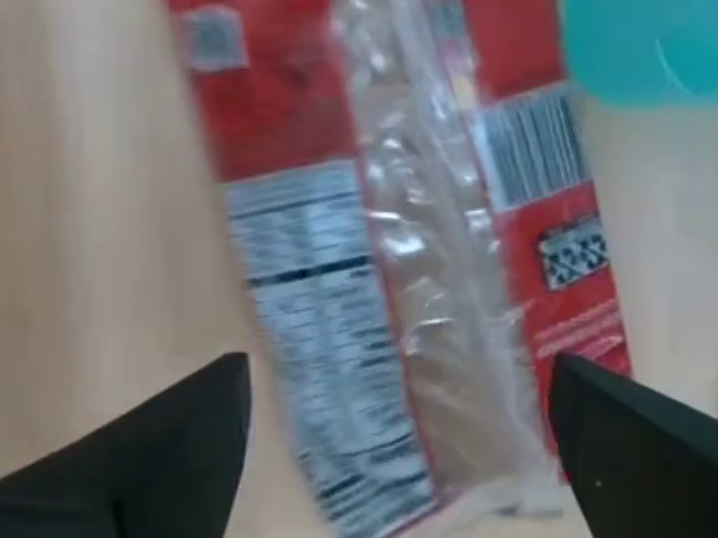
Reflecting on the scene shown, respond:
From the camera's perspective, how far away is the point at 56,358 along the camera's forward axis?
0.149 meters

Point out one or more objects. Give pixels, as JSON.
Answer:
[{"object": "single red popcorn bag", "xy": [387, 260]}]

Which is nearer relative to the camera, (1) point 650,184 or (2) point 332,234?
(2) point 332,234

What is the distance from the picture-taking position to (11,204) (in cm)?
14.4

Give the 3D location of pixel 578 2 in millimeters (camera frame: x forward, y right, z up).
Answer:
(166, 61, 75)

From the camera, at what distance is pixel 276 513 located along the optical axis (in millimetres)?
165

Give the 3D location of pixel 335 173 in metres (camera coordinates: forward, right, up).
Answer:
(0.137, -0.005, 0.022)

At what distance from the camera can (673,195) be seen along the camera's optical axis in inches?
7.48

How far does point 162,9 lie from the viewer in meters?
0.148

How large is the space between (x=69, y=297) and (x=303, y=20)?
3.54 inches

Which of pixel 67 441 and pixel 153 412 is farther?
pixel 67 441

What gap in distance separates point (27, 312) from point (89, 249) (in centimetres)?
2.2

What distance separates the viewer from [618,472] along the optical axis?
0.276 feet

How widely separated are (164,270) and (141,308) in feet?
0.038

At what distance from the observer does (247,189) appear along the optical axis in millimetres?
135

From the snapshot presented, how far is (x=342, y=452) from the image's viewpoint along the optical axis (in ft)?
0.454

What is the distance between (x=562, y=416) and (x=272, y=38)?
102mm

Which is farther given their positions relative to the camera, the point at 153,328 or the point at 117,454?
the point at 153,328
